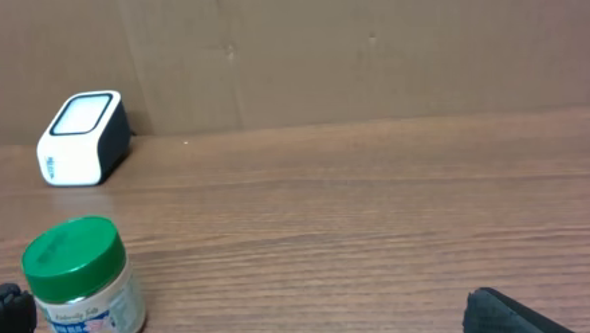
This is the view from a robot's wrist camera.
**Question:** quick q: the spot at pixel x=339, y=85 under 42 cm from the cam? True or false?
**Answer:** False

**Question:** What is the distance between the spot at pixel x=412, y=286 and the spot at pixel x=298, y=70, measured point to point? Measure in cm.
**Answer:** 35.2 cm

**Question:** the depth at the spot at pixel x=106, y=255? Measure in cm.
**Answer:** 28.4 cm

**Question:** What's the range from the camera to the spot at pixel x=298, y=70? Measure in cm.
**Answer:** 60.3 cm

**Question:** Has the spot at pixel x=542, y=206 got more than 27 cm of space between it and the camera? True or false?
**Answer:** True

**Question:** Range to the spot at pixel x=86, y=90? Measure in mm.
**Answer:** 657 mm

